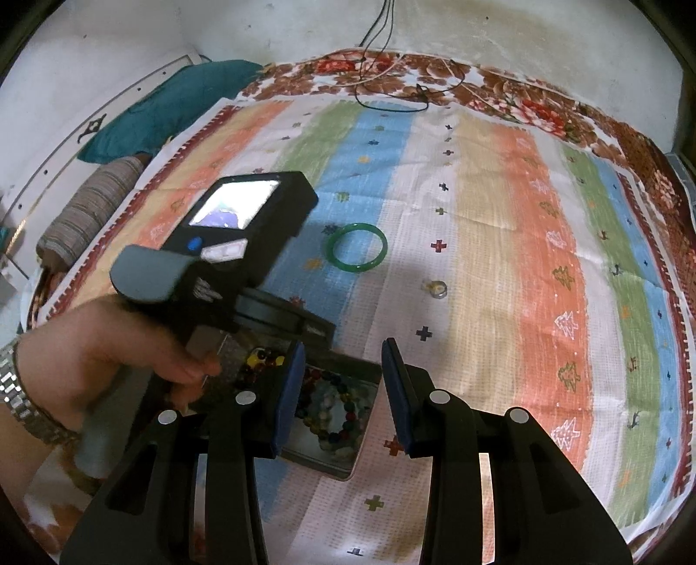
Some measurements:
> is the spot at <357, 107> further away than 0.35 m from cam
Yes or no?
Yes.
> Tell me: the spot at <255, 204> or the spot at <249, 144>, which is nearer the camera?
spot at <255, 204>
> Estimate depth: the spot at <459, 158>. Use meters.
0.408
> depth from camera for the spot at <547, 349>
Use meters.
0.233
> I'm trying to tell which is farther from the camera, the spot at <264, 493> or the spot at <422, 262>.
spot at <422, 262>
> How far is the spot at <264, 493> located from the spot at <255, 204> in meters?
0.238
